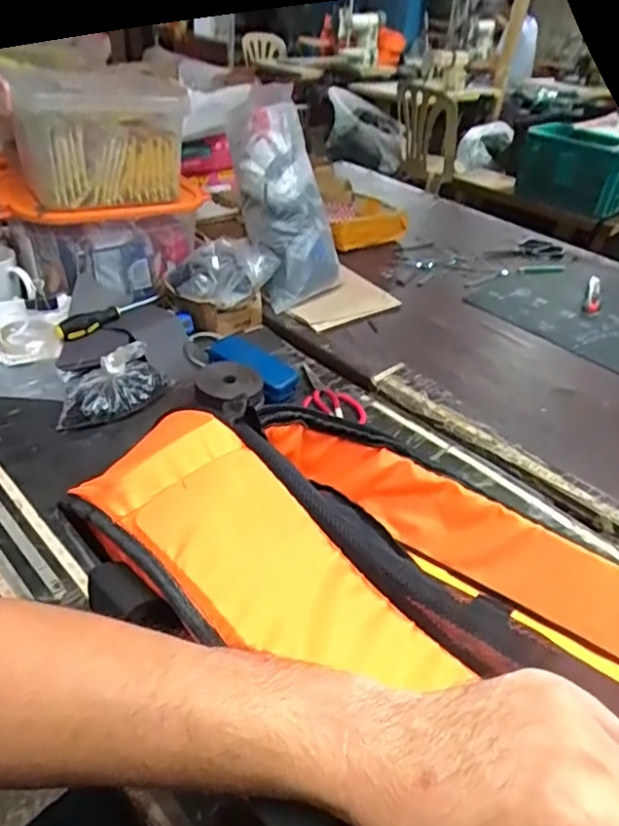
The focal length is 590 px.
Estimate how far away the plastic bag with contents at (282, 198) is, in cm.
112.7
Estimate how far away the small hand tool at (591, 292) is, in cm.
131.0
